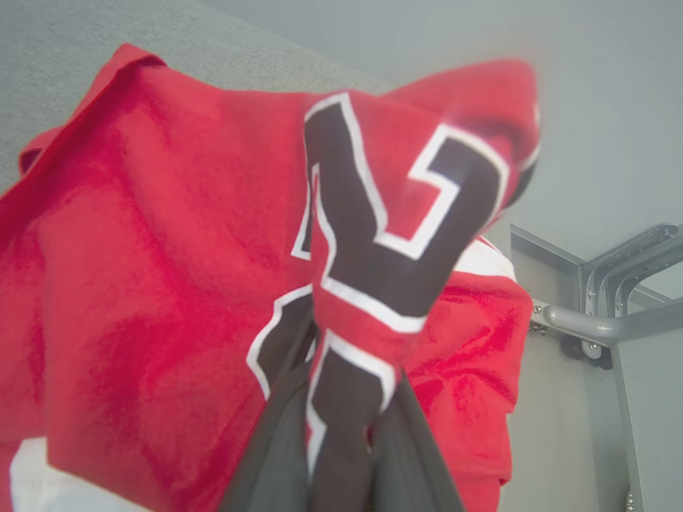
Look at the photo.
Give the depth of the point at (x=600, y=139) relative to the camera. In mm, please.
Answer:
499
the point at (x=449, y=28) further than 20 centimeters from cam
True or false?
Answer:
true
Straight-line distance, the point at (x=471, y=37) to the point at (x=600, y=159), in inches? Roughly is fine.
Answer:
11
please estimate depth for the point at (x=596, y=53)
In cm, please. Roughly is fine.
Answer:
42
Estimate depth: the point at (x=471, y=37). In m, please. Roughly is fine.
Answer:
0.46
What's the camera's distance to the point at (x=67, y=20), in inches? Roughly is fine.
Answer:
8
